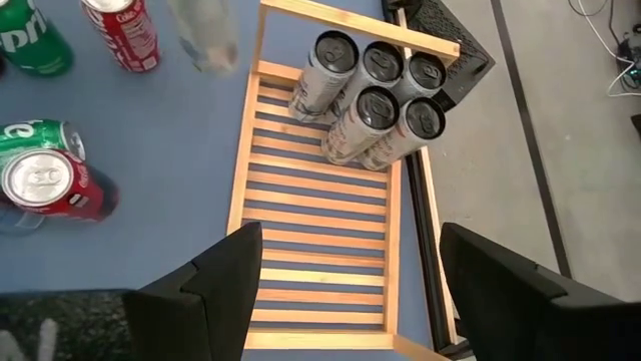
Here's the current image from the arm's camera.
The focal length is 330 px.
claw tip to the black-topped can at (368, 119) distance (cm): 27
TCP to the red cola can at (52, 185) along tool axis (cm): 18
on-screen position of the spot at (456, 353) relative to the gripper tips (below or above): below
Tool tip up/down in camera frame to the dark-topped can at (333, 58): up
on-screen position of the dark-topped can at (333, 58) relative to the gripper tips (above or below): above
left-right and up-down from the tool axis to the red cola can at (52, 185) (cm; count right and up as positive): [-26, -5]
